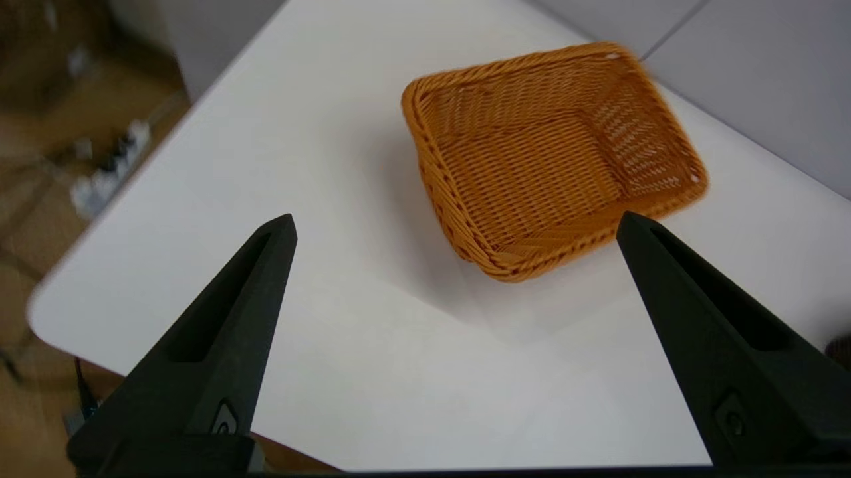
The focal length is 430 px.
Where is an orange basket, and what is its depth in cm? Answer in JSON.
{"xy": [554, 148], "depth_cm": 50.3}
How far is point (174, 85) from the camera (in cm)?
115.9
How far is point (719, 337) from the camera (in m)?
0.081
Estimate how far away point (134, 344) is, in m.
0.319
